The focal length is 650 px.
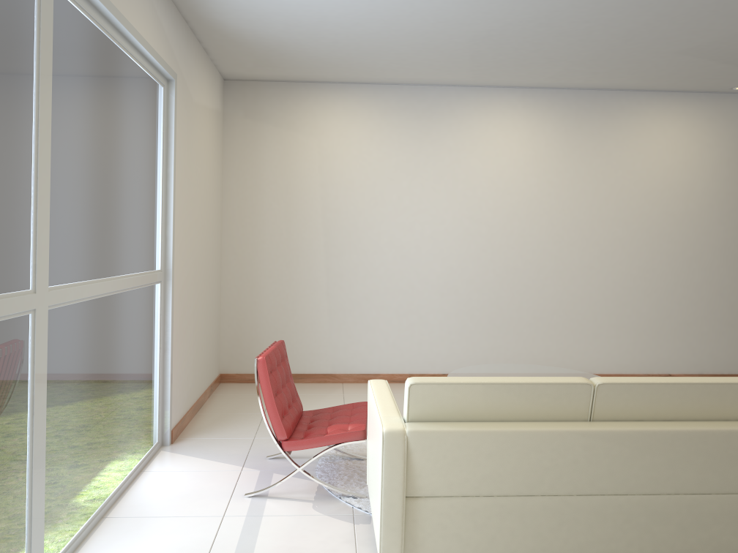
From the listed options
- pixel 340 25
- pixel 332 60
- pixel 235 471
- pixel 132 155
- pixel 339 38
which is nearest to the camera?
pixel 132 155

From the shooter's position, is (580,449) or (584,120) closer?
(580,449)

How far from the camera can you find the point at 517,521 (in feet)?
9.05

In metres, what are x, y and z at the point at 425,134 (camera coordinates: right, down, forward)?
(0.61, -1.52, 6.86)

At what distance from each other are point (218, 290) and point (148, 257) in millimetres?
2365

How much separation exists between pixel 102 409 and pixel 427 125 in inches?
180

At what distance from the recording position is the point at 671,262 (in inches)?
279

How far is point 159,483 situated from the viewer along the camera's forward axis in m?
4.04

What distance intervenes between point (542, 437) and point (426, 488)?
1.69ft

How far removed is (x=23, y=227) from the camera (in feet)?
8.34

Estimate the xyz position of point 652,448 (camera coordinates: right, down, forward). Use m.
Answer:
(1.16, 0.70, 2.71)

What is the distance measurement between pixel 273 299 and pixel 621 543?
4.63 metres

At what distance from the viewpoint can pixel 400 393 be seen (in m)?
6.51

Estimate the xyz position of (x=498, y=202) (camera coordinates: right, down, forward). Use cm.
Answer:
(140, -79, 695)

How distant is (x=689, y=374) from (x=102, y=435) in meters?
6.12

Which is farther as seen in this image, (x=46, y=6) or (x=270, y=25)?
(x=270, y=25)

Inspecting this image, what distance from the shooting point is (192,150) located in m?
5.25

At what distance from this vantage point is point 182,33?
4.82 meters

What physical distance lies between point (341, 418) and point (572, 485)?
68.0 inches

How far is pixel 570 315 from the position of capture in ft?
23.1

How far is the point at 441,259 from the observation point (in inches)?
273

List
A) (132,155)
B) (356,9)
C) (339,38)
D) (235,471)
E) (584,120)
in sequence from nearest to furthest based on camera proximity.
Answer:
1. (132,155)
2. (235,471)
3. (356,9)
4. (339,38)
5. (584,120)

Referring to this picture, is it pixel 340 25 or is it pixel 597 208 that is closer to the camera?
pixel 340 25
